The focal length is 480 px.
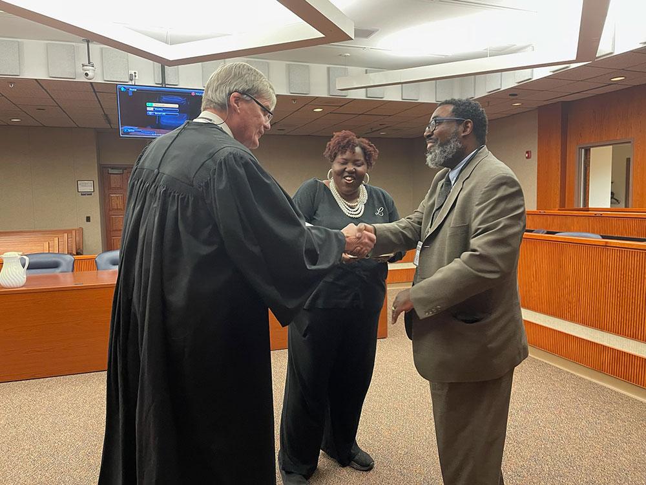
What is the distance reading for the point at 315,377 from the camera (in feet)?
7.10

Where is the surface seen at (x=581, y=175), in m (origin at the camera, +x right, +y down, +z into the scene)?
(4.65, -1.20, 8.64)

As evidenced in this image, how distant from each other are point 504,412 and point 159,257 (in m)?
1.24

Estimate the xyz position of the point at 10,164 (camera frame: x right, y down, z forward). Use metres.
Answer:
(-6.21, -1.55, 9.55)

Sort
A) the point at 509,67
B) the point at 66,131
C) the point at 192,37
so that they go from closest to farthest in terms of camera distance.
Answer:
1. the point at 509,67
2. the point at 192,37
3. the point at 66,131

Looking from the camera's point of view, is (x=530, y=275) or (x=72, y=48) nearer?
(x=530, y=275)

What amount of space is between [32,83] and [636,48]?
24.1 ft

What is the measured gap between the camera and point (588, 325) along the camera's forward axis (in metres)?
3.62

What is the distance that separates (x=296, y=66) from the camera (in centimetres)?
725

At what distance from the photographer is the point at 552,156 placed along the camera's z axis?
888cm

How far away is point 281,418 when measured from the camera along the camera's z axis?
232 centimetres

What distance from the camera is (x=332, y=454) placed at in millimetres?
2447

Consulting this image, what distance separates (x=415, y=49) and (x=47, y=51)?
4.82 meters

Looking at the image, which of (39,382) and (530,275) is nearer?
(39,382)

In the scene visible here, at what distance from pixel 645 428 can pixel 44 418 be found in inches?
141

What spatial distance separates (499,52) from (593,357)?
5.04 metres

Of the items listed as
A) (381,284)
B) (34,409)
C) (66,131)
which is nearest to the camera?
(381,284)

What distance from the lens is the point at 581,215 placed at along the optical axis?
6.14 metres

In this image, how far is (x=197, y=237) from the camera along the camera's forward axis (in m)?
1.39

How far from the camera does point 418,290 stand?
155 centimetres

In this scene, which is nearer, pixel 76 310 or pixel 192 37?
pixel 76 310

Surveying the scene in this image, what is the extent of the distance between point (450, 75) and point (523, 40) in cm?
151

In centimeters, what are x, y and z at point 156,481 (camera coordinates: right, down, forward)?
(-48, 69, 138)
